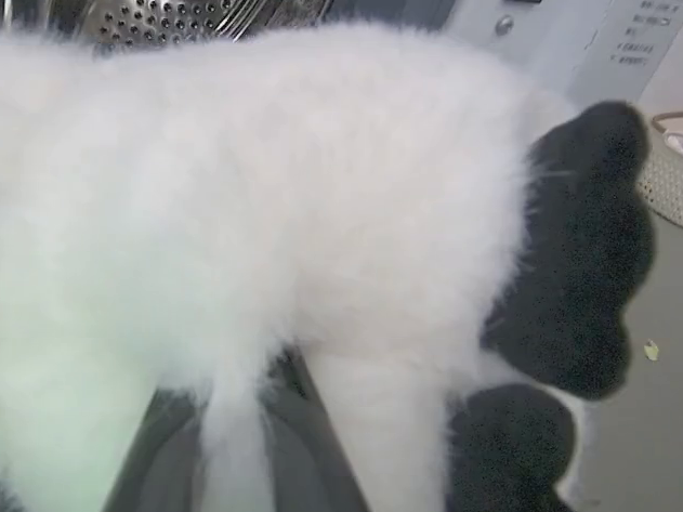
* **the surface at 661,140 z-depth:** 1186 mm.
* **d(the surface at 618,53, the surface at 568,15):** 36 mm.
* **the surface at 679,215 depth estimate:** 1217 mm.
